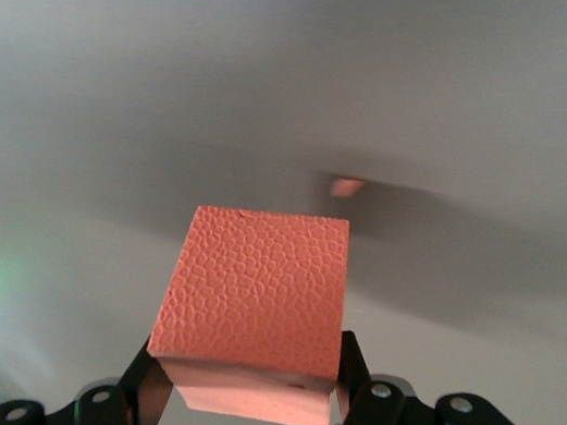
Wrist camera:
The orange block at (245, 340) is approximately six centimetres in width.
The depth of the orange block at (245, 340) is twelve centimetres.
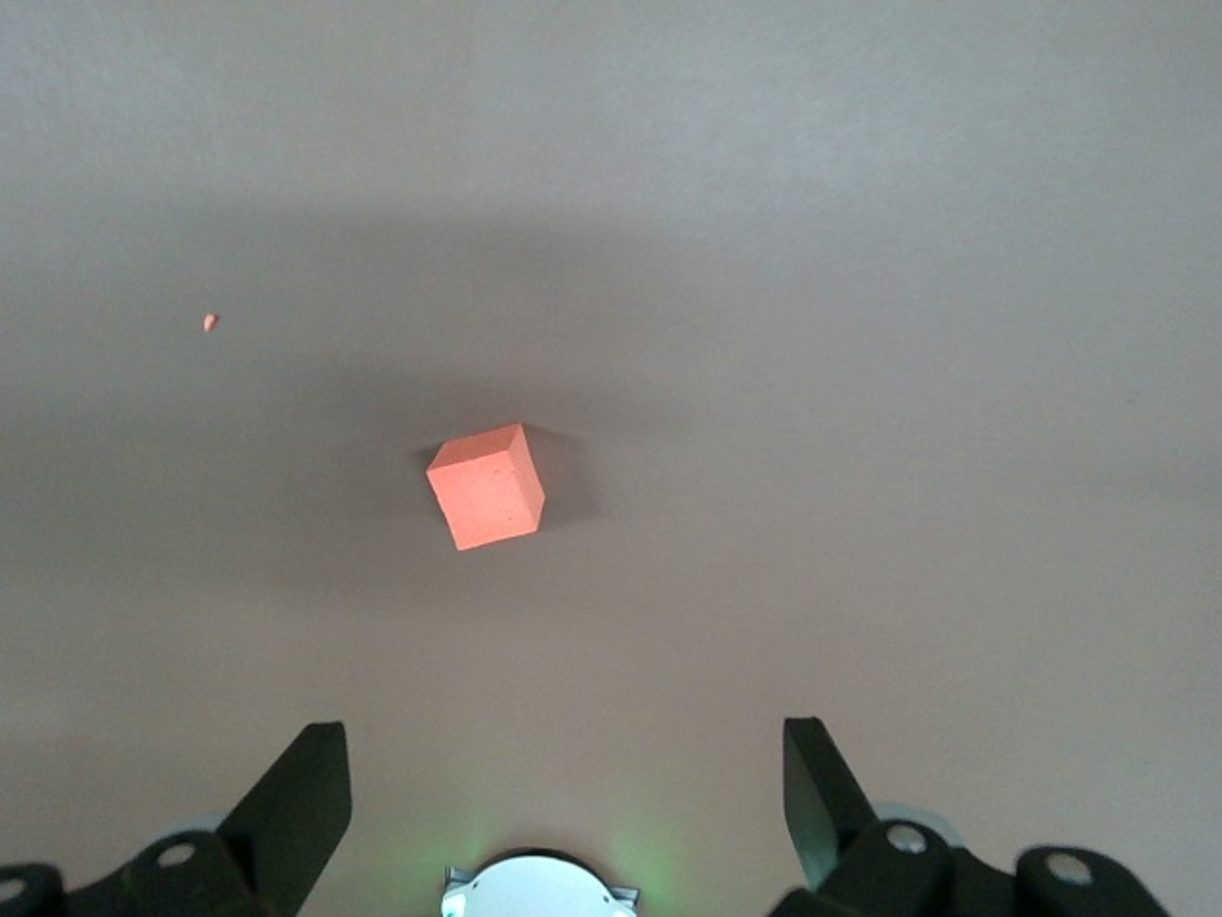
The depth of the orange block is forty-nine centimetres.
